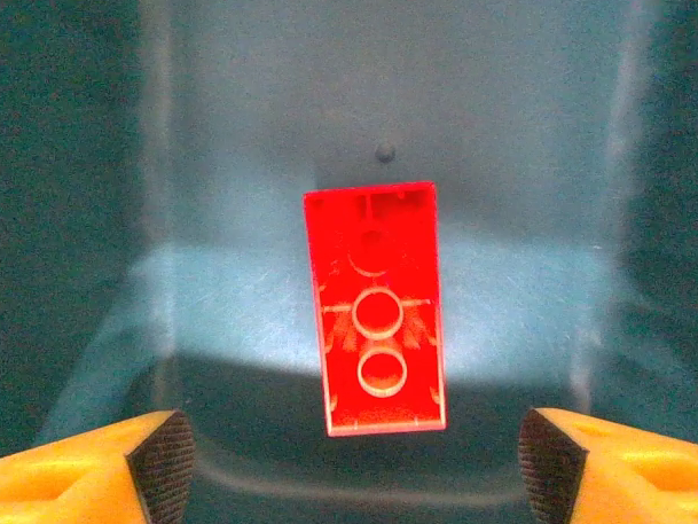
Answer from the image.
### I need the actual distance from the spot at (x=648, y=351) to the spot at (x=426, y=239), not the on-screen one. I need it in cm. Number only.
7

### Say the depth of the spot at (x=648, y=351). I need it in cm. Number only.
12

### How far back from the lens is the spot at (x=332, y=131) in cm? Number only.
13

### Which sits further from the lens, the spot at (x=308, y=186) or the spot at (x=426, y=239)?
spot at (x=308, y=186)

